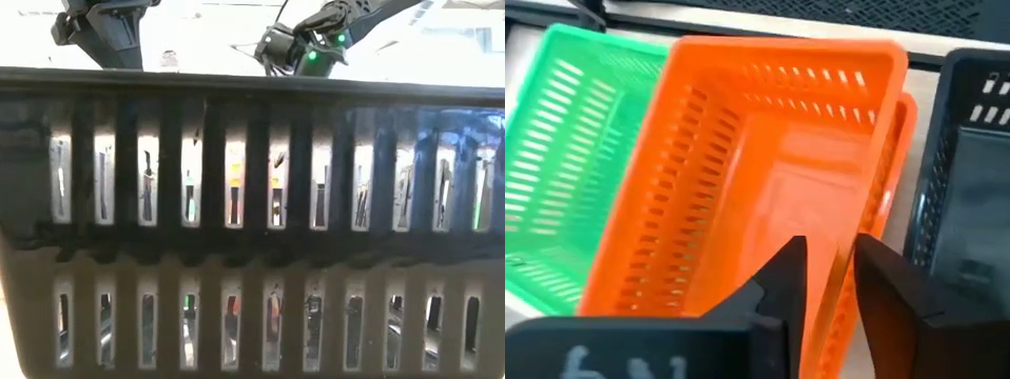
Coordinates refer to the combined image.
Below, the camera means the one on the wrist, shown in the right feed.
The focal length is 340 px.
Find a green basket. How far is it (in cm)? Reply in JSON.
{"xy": [551, 168], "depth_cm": 23.3}
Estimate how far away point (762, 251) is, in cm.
18.3
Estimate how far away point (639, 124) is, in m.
0.262
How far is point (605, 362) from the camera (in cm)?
3.4
